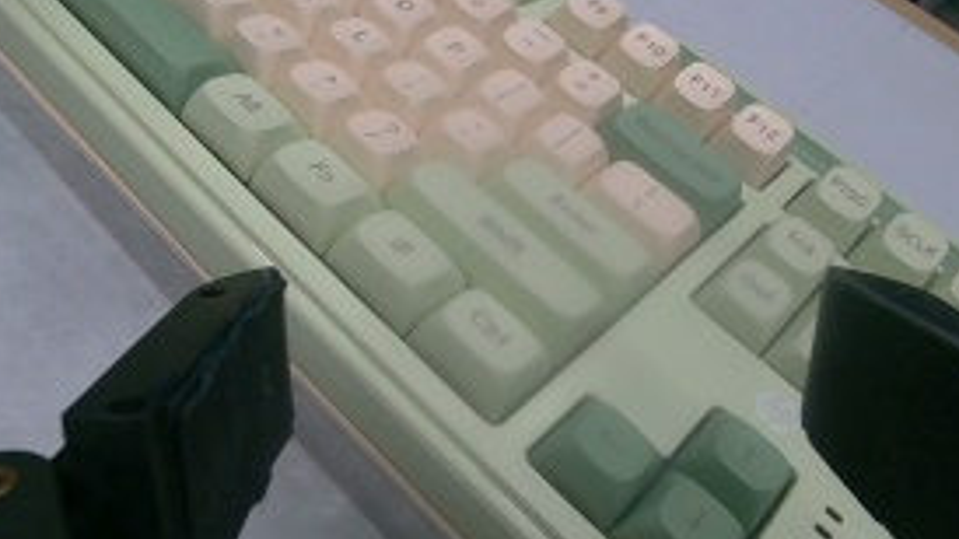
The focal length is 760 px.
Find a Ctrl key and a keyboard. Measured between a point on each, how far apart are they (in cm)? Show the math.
Ctrl key: pixel (470, 337), depth ≈ 13.7 cm
Keyboard: pixel (400, 117), depth ≈ 17.3 cm
Offset in the image plane ≈ 5.1 cm
Depth offset = 17.3 - 13.7 = 3.6 cm
Total distance = sqrt(offset in the image plane^2 + depth offset^2) = sqrt(5.1^2 + 3.6^2) = 6.2 cm
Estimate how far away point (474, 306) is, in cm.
14.1
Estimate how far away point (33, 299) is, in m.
0.147
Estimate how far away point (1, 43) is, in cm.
17.6
